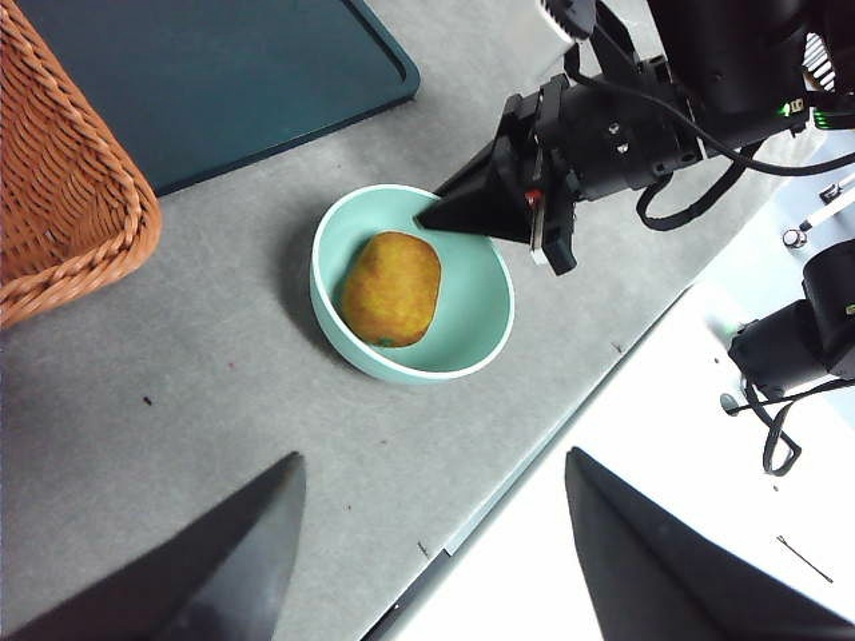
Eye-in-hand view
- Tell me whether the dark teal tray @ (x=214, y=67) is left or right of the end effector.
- Left, that's it.
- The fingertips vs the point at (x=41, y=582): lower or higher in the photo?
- In the photo, the fingertips appear higher than the point at (x=41, y=582).
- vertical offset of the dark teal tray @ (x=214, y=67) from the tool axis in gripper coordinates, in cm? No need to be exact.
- Go 9 cm up.
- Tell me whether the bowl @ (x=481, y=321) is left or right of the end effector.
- Right, that's it.
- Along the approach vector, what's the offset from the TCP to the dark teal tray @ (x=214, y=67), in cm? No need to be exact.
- Approximately 32 cm.
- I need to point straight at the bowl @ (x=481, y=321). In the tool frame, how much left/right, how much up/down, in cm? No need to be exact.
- You'd move 3 cm right and 6 cm down.
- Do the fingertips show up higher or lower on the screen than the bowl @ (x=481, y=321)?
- In the photo, the fingertips appear lower than the bowl @ (x=481, y=321).
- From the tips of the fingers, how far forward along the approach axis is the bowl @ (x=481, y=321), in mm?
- The bowl @ (x=481, y=321) is 237 mm ahead.
